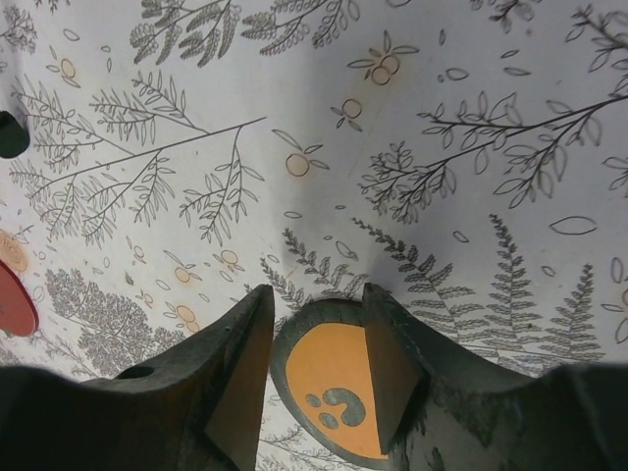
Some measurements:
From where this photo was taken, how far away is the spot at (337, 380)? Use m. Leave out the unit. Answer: 0.176
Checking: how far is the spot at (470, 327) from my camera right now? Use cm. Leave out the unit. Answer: 13.9
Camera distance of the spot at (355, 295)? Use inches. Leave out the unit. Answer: 6.1
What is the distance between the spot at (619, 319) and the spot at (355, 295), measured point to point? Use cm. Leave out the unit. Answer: 8.0
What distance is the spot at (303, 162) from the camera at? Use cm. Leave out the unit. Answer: 14.0
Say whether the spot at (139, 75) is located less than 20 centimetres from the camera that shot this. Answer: yes
